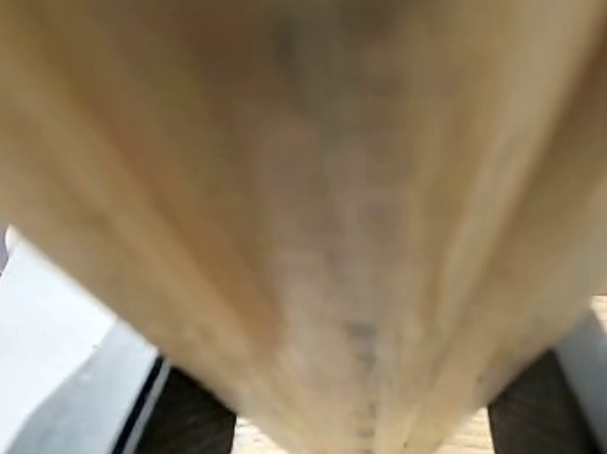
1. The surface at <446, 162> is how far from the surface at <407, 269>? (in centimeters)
1.4 centimeters
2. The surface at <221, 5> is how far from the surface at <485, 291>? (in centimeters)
3.9 centimeters
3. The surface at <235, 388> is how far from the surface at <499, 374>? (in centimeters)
3.7 centimeters
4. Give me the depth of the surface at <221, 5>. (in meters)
0.036 meters
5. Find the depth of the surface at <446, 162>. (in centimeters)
4.2 centimeters
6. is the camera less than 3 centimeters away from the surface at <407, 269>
No
